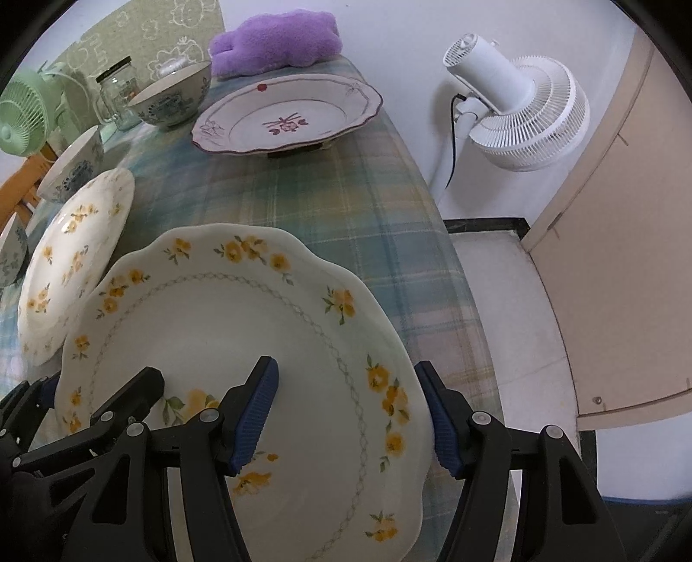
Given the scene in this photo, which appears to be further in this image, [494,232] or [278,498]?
[494,232]

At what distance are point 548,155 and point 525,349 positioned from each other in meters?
0.782

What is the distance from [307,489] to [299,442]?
0.076 feet

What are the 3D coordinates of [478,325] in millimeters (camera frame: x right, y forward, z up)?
(77, 139, -17)

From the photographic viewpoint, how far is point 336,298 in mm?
113

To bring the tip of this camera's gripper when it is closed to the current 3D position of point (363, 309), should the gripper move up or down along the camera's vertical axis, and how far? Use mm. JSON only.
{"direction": "up", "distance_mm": 31}

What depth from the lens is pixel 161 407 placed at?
4.44 inches

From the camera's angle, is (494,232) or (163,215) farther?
(494,232)

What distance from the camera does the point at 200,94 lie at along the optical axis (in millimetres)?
223

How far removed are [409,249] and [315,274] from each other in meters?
0.069

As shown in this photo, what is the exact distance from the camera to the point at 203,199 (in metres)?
0.183

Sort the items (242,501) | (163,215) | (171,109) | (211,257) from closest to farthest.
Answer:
(242,501), (211,257), (163,215), (171,109)

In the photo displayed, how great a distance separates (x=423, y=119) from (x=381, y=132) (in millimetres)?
468

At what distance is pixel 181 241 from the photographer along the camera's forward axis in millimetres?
126

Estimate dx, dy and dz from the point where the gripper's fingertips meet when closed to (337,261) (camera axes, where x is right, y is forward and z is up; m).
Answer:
(-0.005, 0.025, 0.056)

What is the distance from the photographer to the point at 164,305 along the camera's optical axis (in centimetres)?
13.0

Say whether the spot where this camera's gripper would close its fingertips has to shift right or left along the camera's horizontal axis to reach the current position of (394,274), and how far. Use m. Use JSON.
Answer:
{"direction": "right", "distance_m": 0.028}

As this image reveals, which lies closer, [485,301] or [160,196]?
[160,196]

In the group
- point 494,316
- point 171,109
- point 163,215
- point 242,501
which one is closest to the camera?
point 242,501

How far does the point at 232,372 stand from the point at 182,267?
2.58 inches

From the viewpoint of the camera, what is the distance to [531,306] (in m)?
0.904

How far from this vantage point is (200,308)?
0.431 feet

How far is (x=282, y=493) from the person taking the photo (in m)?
0.094

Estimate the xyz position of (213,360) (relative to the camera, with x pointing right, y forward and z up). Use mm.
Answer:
(-68, 125, -34)

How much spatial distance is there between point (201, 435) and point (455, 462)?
0.249 ft

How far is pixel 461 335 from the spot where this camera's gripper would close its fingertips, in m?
0.065

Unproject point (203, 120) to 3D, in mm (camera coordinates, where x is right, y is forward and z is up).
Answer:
(-136, 190, 170)
